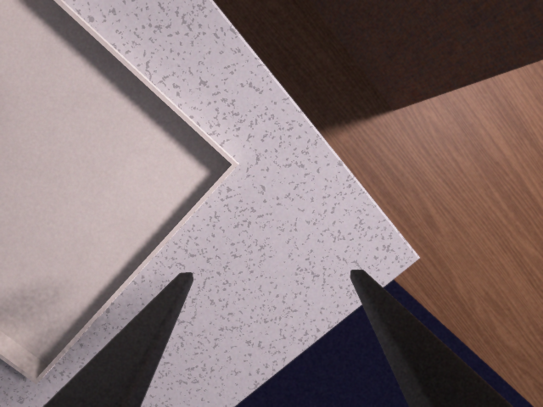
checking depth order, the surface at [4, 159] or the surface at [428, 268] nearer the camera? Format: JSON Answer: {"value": "surface at [4, 159]"}
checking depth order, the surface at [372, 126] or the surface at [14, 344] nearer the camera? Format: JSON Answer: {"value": "surface at [14, 344]"}
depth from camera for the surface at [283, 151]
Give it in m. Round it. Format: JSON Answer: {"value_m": 0.23}
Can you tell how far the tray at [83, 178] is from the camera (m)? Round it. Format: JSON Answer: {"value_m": 0.22}
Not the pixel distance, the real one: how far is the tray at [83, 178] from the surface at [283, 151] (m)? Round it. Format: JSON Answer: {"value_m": 0.14}
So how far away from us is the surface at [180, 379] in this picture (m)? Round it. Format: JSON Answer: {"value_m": 0.25}
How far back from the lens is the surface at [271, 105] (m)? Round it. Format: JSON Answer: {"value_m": 0.22}
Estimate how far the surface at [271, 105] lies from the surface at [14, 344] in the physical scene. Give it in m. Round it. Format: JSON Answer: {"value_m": 0.26}
